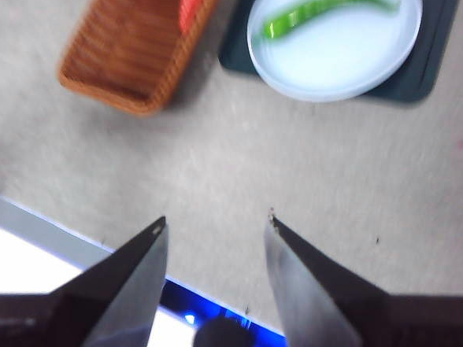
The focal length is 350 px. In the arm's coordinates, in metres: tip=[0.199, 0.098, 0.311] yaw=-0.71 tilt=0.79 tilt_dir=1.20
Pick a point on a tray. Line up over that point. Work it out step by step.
Tray: at (424, 79)
Spot straight below the gripper: (302, 277)
Error right in the image: about 0.151 m
Error up in the image: about 0.211 m
Image right, in the arm's axes = (cos(yaw), sin(yaw)) = (cos(-0.71), sin(-0.71)) = (0.758, -0.652)
Image up, in the arm's axes = (-sin(yaw), cos(yaw)) = (0.652, 0.758)
Move = error right * image right + error up * image up = 0.151 * (0.758, -0.652) + 0.211 * (0.652, 0.758) = (0.252, 0.061) m
Target = tip + move = (0.199, 0.098) + (0.252, 0.061) = (0.451, 0.159) m
Distance to move = sqrt(0.252^2 + 0.061^2) = 0.259 m
Lined up already (within 0.02 m)? 0.259 >= 0.02, so no
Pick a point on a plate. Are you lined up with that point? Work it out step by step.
Plate: at (336, 64)
Spot straight below the gripper: (302, 277)
Error right in the image: about 0.061 m
Error up in the image: about 0.249 m
Image right, in the arm's axes = (cos(yaw), sin(yaw)) = (cos(-0.71), sin(-0.71)) = (0.758, -0.652)
Image up, in the arm's axes = (-sin(yaw), cos(yaw)) = (0.652, 0.758)
Move = error right * image right + error up * image up = 0.061 * (0.758, -0.652) + 0.249 * (0.652, 0.758) = (0.209, 0.149) m
Target = tip + move = (0.199, 0.098) + (0.209, 0.149) = (0.408, 0.247) m
Distance to move = sqrt(0.209^2 + 0.149^2) = 0.257 m
Lined up (within 0.02 m)? 0.257 >= 0.02, so no
